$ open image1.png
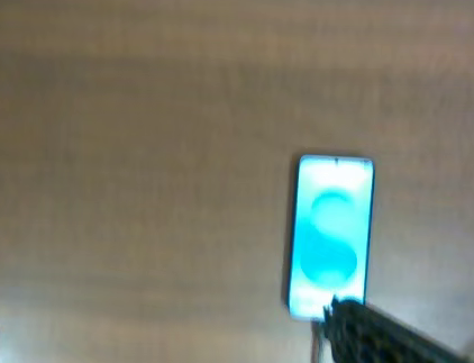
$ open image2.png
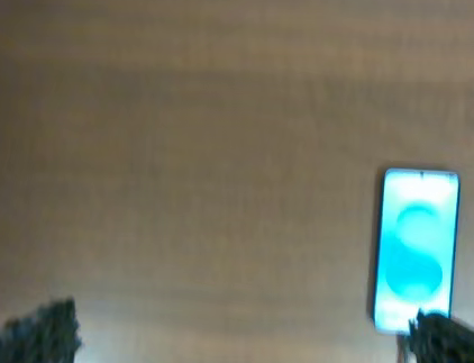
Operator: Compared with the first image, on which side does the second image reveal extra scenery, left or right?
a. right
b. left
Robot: b
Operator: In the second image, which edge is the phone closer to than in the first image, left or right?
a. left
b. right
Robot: b
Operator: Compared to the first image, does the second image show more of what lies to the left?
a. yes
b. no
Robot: a
